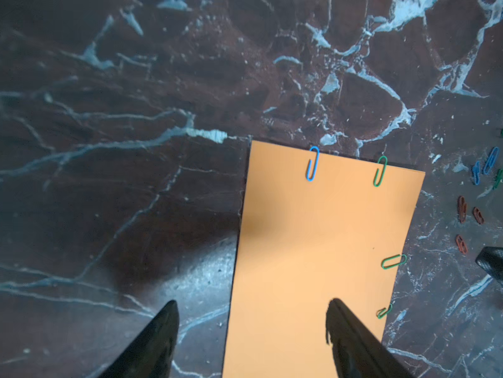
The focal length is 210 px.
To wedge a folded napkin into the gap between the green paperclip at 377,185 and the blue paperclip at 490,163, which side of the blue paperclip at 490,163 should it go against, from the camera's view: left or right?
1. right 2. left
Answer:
2
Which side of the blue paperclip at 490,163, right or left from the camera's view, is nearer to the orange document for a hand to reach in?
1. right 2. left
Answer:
2
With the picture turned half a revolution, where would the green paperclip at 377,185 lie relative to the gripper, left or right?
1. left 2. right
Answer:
1
